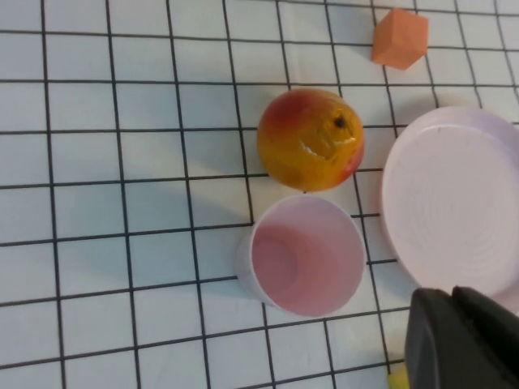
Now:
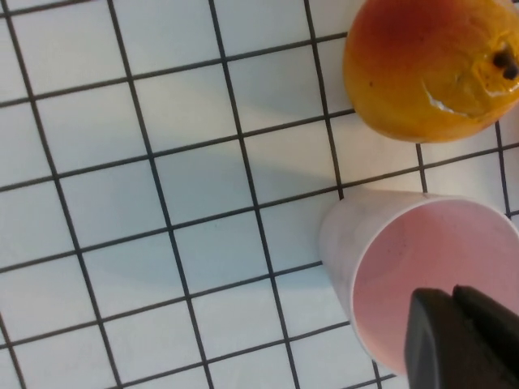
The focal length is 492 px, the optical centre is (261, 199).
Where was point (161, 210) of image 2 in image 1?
[123, 220]
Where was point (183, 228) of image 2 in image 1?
[137, 235]
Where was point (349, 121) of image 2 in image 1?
[261, 181]
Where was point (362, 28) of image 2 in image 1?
[269, 112]
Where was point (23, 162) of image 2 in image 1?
[31, 172]
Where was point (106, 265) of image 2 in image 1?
[73, 255]
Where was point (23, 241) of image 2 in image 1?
[14, 228]
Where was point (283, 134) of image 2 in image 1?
[216, 182]
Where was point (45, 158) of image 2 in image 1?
[47, 171]
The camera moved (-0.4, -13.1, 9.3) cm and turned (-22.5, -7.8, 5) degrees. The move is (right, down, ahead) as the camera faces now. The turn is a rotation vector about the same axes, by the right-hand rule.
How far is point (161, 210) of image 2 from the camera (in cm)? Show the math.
In image 1: (123, 220)
Lens distortion: small
Without the rotation = (123, 220) rotated by (22.5, 7.8, -5) degrees = (182, 31)
Disparity in y = 31 - 210 = -179 px
Pixels from centre = 31 - 199 = -168 px
Depth = (focal length * move down - pixels from centre * move ahead) / disparity = (492 * (-13.1) - (-168) * 9.3) / (-179) = (-6445.2 - (-1562.4)) / (-179) = -4882.8 / (-179) = 27.3 cm
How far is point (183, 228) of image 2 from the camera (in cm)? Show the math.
In image 1: (137, 235)
Lens distortion: small
Without the rotation = (137, 235) rotated by (22.5, 7.8, -5) degrees = (198, 46)
Disparity in y = 46 - 228 = -182 px
Pixels from centre = 46 - 199 = -153 px
Depth = (focal length * move down - pixels from centre * move ahead) / disparity = (492 * (-13.1) - (-153) * 9.3) / (-182) = (-6445.2 - (-1422.9)) / (-182) = -5022.3 / (-182) = 27.6 cm
